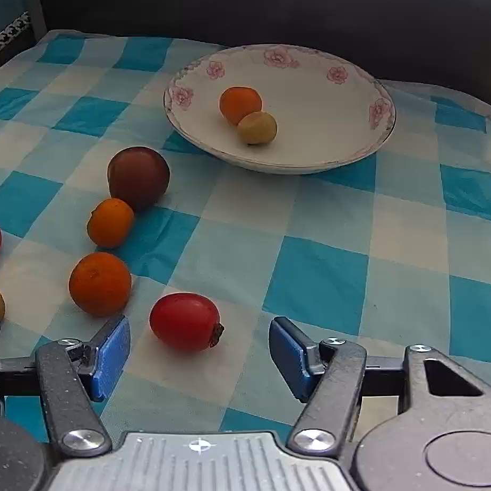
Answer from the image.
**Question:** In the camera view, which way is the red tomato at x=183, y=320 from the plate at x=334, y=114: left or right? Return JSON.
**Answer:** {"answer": "left"}

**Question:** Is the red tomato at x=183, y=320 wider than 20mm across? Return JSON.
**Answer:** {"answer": true}

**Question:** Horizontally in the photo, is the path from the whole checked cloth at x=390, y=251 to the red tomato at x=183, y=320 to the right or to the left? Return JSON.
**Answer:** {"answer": "left"}

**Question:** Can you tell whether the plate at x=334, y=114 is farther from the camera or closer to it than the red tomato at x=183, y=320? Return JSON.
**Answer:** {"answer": "farther"}

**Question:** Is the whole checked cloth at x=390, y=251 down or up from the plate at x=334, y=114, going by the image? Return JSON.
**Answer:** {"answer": "down"}

